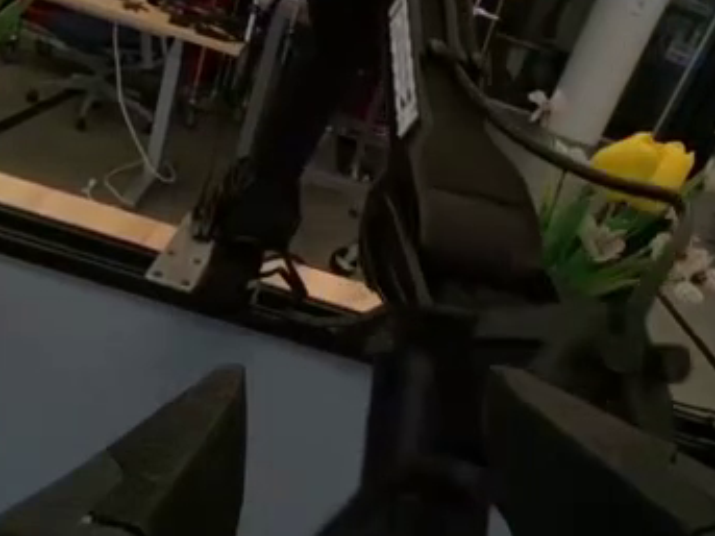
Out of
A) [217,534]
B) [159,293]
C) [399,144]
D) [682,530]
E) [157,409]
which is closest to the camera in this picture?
[682,530]

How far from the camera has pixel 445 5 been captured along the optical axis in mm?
373

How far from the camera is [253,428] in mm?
562

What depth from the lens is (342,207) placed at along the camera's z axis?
3481 mm

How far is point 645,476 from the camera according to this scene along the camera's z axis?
0.232 feet

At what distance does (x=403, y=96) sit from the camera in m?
0.332

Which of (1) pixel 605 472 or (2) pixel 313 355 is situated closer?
(1) pixel 605 472

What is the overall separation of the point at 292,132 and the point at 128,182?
2.628 m

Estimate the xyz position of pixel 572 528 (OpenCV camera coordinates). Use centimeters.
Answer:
(2.5, 3.1, 8.0)

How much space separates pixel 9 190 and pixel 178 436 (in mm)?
812

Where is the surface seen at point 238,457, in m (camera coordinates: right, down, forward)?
(-0.017, 0.027, 0.095)

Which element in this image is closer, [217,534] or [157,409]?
[217,534]

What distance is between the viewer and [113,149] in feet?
10.720

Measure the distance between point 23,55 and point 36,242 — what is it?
12.335ft

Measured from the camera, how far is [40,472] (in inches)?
17.57

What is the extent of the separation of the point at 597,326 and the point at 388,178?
11.6 cm

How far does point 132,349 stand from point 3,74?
12.249 ft

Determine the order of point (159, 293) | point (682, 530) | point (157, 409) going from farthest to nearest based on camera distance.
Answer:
point (159, 293) > point (157, 409) > point (682, 530)

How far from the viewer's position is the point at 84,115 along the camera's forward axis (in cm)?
345.2

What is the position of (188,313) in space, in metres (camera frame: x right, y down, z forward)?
(-0.174, 0.047, 0.683)

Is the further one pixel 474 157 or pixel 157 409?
pixel 157 409

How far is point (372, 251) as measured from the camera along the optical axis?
0.286 m

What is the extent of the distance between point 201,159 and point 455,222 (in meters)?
3.321
